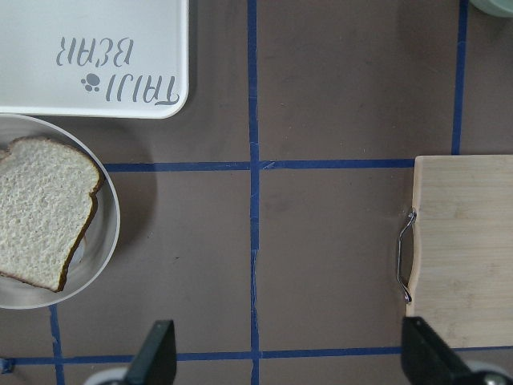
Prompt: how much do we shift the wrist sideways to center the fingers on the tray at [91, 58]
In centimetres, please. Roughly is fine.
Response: 20 cm to the left

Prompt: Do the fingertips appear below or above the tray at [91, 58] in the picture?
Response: below

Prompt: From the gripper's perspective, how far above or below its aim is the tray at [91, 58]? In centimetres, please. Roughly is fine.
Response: 18 cm up

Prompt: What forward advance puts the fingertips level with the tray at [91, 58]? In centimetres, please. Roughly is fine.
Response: ~26 cm

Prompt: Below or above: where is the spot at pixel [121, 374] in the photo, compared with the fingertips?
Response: below

